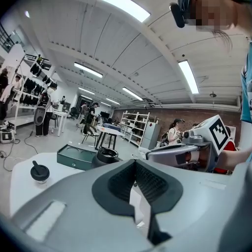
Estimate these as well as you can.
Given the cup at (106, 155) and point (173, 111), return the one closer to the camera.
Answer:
the cup at (106, 155)
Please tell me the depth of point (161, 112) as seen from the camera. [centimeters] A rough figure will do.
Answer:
361 cm
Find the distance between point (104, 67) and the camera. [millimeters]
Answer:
2220 mm
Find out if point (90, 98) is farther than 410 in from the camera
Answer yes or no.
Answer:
no
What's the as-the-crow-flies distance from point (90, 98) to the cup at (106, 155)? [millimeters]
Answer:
5474 mm
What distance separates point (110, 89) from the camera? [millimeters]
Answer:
4024 mm
